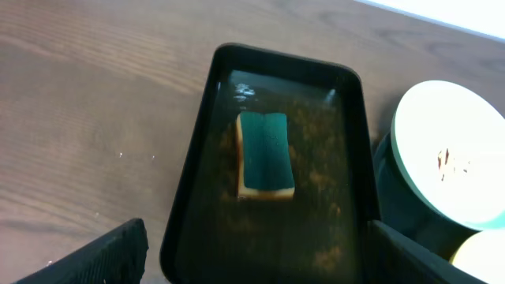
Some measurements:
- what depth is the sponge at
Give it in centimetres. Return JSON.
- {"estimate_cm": 25.2}
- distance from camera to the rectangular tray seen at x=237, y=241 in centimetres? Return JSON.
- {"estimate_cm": 24.2}
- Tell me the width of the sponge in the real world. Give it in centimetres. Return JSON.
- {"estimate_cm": 5.2}
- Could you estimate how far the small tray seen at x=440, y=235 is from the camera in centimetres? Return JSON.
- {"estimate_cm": 27.6}
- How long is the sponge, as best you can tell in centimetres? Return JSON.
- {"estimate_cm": 9.1}
